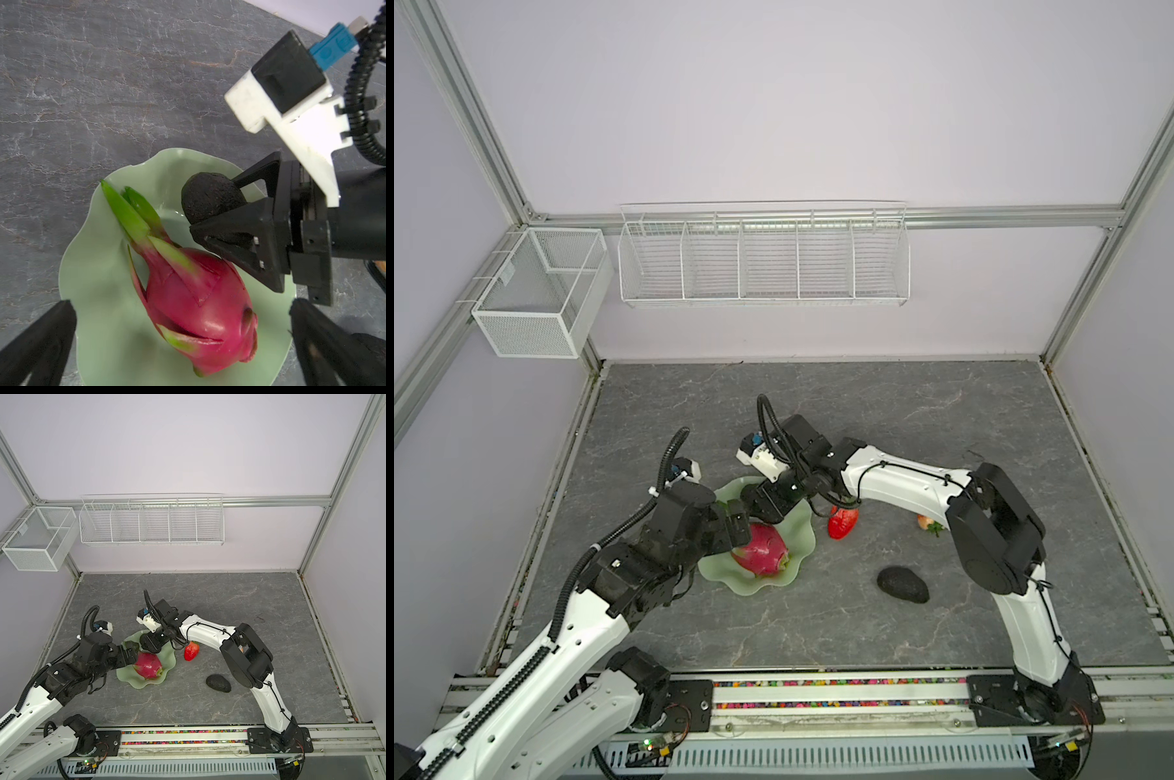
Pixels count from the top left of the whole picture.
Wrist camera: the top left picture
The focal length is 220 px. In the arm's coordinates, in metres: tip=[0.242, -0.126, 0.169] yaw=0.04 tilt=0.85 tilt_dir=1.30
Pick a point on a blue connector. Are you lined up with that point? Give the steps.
Blue connector: pixel (333, 50)
Where the gripper would land if lowered straight down: (137, 294)
Offset right in the image ≈ 0.061 m
Offset up in the image ≈ 0.108 m
Image right, in the arm's axes = (cos(yaw), sin(yaw)) = (cos(0.04), sin(0.04)) = (0.999, 0.040)
Image up, in the arm's axes = (-sin(yaw), cos(yaw)) = (-0.040, 0.999)
Move = offset right · image right + offset up · image up = 0.061 · (0.999, 0.040) + 0.108 · (-0.040, 0.999) = (0.057, 0.110) m
Goal = tip + move = (0.242, -0.126) + (0.057, 0.110) = (0.299, -0.016) m
Distance to move = √(0.057² + 0.110²) = 0.124 m
Lined up (within 0.02 m)? 0.124 ≥ 0.02, so no
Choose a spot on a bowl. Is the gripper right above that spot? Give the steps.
Bowl: pixel (99, 317)
Where the gripper would land if lowered straight down: (137, 294)
Offset right in the image ≈ -0.029 m
Offset up in the image ≈ -0.017 m
Image right, in the arm's axes = (cos(yaw), sin(yaw)) = (cos(0.04), sin(0.04)) = (0.999, 0.040)
Image up, in the arm's axes = (-sin(yaw), cos(yaw)) = (-0.040, 0.999)
Move = offset right · image right + offset up · image up = -0.029 · (0.999, 0.040) + (-0.017) · (-0.040, 0.999) = (-0.028, -0.018) m
Goal = tip + move = (0.242, -0.126) + (-0.028, -0.018) = (0.214, -0.144) m
Distance to move = √((-0.028)² + (-0.018)²) = 0.033 m
Lined up (within 0.02 m)? 0.033 ≥ 0.02, so no
